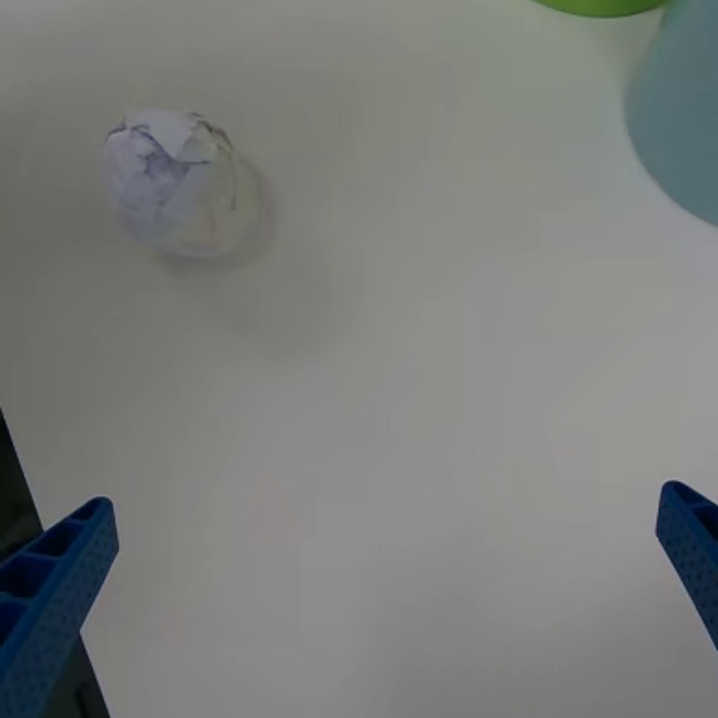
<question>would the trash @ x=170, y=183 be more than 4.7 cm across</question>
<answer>Yes</answer>
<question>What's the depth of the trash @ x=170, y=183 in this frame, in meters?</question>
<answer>0.341 m or so.</answer>
